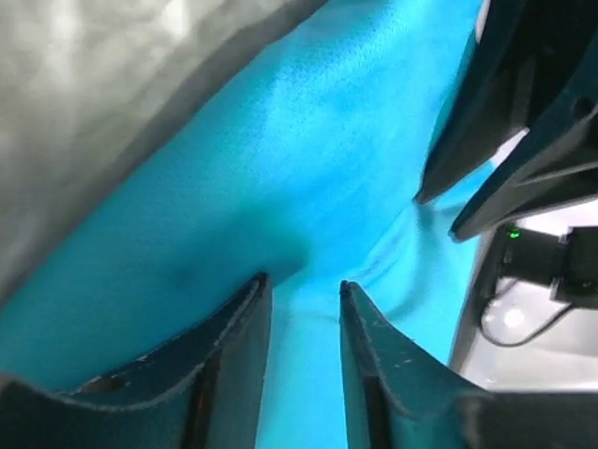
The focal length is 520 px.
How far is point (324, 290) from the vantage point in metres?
0.18

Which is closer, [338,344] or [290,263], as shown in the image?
[290,263]

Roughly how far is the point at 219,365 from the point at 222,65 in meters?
0.07

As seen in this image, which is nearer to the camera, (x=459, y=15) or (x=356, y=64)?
(x=356, y=64)

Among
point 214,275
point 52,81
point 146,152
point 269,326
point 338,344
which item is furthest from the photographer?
point 338,344

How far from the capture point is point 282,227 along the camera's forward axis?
148 mm

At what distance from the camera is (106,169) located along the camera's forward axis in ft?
0.34

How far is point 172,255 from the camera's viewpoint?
116 mm

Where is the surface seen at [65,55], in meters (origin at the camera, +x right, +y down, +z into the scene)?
(-0.040, -0.029, 0.090)

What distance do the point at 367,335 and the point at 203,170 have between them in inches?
1.97

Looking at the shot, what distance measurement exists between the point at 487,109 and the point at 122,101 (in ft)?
0.63

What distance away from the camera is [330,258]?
179mm

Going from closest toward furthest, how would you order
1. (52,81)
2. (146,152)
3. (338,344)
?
(52,81) < (146,152) < (338,344)

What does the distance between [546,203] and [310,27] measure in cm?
16.5

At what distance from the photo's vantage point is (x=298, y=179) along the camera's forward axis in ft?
0.47

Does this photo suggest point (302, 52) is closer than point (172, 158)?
No

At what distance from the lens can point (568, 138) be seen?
0.22 m

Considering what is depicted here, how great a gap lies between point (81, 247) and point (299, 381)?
9.8 centimetres

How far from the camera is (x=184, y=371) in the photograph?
81 millimetres

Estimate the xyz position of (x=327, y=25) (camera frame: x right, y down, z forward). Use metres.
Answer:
(0.008, -0.054, 0.141)

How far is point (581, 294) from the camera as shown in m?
0.54

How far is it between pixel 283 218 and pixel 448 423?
114mm

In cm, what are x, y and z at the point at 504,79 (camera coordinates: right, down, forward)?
(9.6, -6.8, 23.8)
